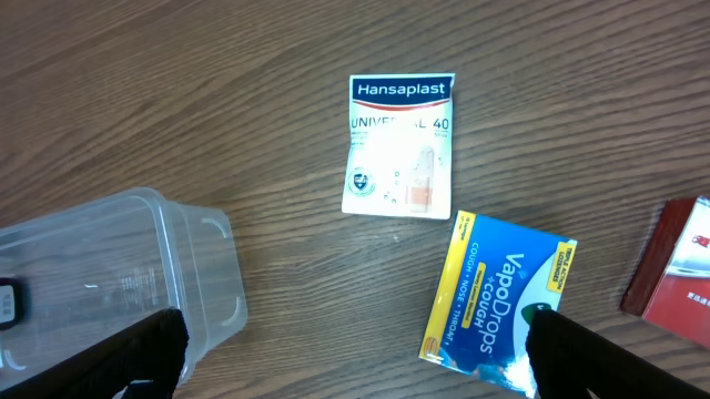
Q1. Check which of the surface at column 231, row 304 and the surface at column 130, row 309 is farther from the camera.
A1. The surface at column 130, row 309, I'd say.

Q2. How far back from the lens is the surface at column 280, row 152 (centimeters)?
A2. About 32.4 cm from the camera.

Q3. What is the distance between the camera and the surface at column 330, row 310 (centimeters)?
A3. The surface at column 330, row 310 sits about 30.3 cm away.

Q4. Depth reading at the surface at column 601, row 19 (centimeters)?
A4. About 27.2 cm from the camera.

